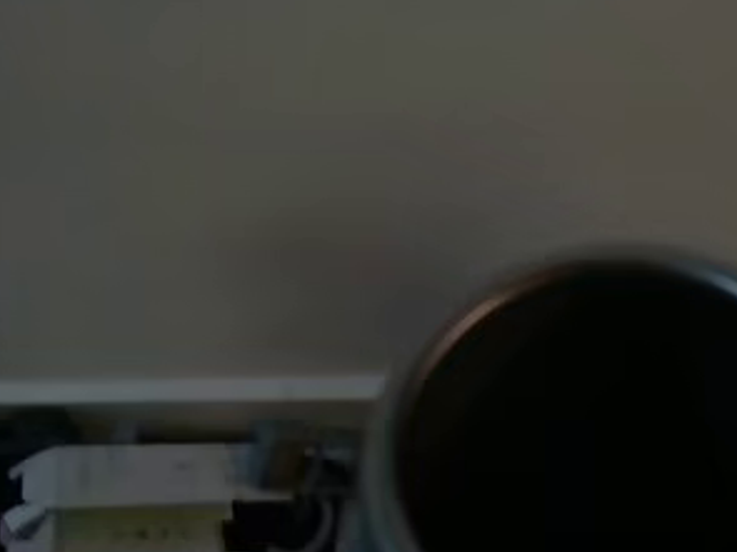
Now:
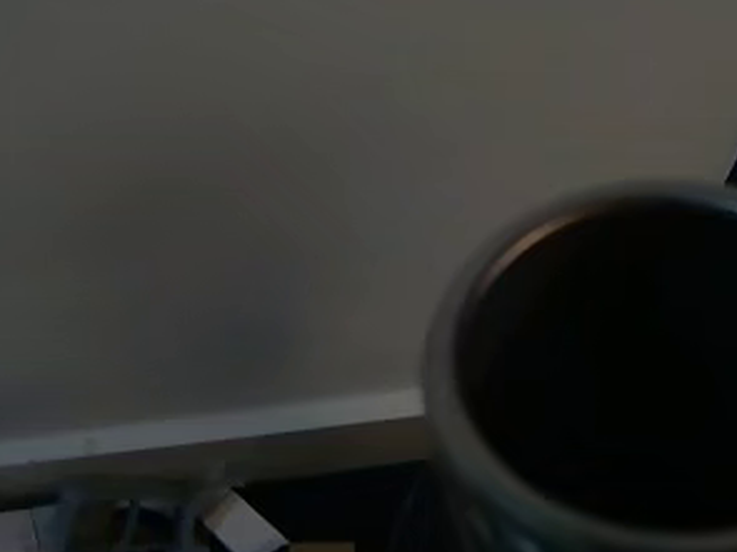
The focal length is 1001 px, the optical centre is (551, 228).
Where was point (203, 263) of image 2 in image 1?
[410, 226]
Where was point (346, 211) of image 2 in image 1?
[541, 187]
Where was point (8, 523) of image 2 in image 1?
[214, 452]
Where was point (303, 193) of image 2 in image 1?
[506, 167]
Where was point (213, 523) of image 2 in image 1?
hidden
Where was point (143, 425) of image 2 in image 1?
[336, 377]
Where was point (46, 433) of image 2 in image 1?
[253, 374]
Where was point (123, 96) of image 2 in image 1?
[364, 65]
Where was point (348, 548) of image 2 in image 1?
hidden
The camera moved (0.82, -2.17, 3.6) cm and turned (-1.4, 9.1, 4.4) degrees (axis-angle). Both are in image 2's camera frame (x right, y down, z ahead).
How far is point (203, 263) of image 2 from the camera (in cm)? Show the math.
Same point in image 1: (410, 226)
Lens distortion: small
With the camera's turn undone = (410, 226) rotated by (1.4, -9.1, -4.4) degrees = (242, 218)
Shift in y = 218 - 263 = -45 px
Pixels from centre = 218 - 228 = -10 px
Depth = (focal length × move down - pixels from centre × move ahead) / shift = (1001 × (-2.17) - (-10) × 3.6) / (-45) = (-2172.17 - (-36)) / (-45) = -2136.17 / (-45) = 47.5 cm
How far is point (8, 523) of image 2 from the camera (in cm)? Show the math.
Same point in image 1: (214, 452)
Lens distortion: too large to triangulate
Estimated depth ≈ 59.9 cm
